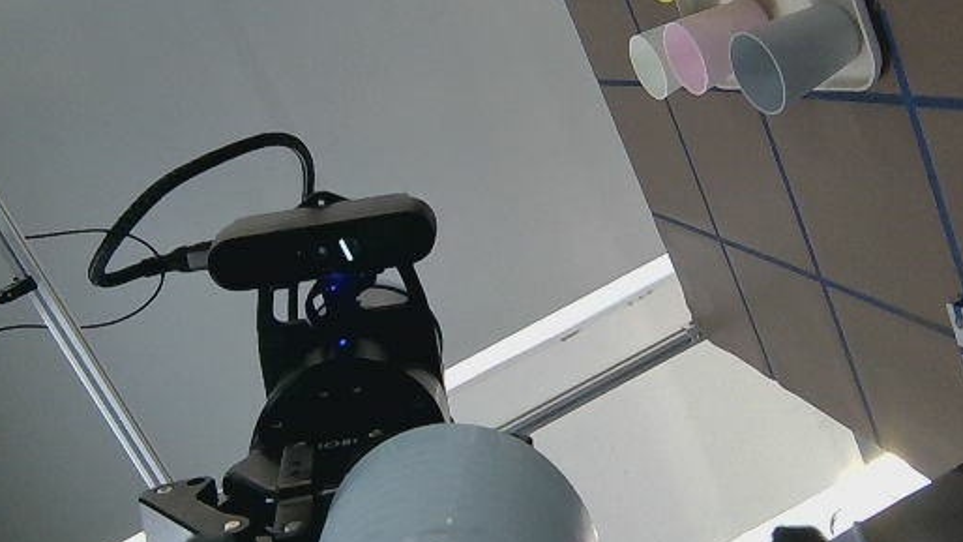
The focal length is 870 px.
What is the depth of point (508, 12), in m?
2.23
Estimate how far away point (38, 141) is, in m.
2.16
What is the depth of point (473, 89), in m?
2.28
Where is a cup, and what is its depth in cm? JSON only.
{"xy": [789, 57], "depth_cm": 70.9}
